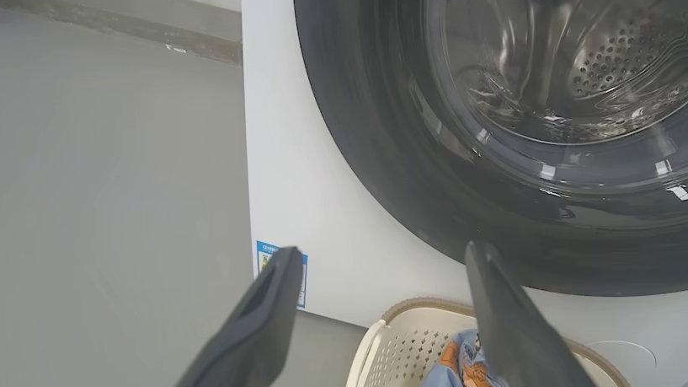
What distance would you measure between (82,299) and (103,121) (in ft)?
1.574

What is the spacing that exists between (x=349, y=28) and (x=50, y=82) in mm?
1011

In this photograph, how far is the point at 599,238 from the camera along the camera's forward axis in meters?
0.350

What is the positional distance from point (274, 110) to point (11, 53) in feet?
3.610

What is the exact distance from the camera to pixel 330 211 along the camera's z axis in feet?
1.505

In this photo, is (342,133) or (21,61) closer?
(342,133)

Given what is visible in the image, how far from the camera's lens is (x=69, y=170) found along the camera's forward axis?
79.6 cm

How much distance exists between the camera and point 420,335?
492 mm

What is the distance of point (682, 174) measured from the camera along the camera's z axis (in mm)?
325

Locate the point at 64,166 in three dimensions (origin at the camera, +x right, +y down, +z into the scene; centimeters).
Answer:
(-50.2, -4.9, 80.6)

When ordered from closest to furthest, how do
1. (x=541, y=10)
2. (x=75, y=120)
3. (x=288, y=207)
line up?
(x=541, y=10)
(x=288, y=207)
(x=75, y=120)

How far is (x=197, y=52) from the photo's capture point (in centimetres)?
124.3

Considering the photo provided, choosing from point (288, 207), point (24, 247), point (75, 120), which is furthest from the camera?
point (75, 120)

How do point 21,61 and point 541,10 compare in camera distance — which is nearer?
point 541,10

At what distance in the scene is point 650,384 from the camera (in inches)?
19.43

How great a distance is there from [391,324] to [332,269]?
0.325 feet

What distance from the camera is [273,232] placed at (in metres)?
0.503

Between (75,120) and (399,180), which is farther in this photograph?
(75,120)

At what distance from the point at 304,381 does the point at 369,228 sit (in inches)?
8.58

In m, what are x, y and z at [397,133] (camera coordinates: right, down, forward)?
(0.046, -0.051, 0.355)

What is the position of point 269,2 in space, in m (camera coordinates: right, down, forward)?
(-0.061, -0.154, 0.342)

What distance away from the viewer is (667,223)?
0.325m

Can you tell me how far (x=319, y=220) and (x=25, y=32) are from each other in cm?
125.4
